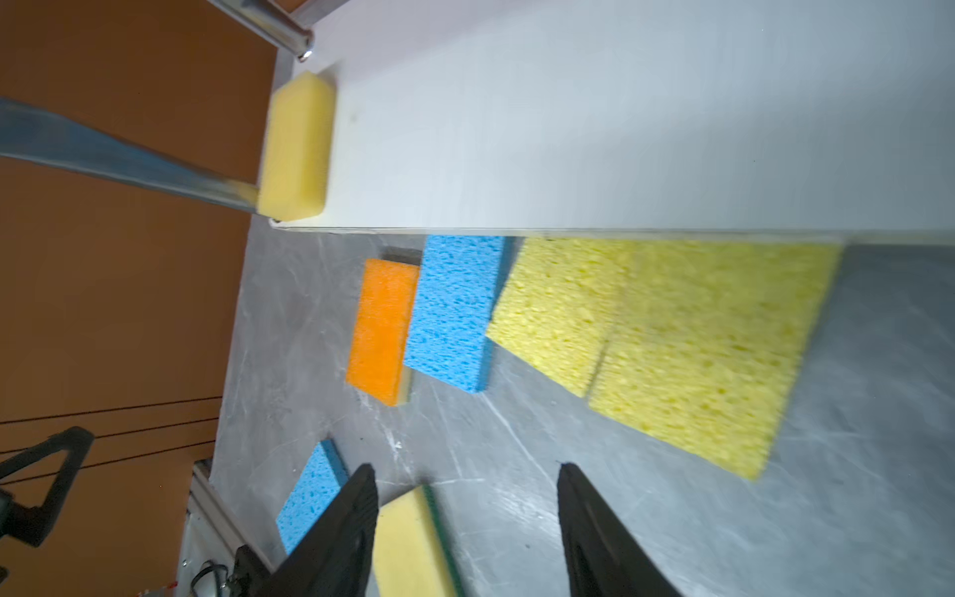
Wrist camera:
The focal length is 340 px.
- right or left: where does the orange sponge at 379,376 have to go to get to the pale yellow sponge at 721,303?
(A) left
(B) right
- (B)
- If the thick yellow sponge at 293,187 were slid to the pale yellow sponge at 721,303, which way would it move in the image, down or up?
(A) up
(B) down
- (B)
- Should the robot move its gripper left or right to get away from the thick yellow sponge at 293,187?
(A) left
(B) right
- (B)
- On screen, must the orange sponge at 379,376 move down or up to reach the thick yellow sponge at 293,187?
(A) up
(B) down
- (A)
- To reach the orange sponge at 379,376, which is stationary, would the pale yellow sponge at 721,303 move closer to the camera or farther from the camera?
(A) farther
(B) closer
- (A)
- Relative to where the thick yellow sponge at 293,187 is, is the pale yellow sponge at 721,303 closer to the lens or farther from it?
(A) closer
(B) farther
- (A)
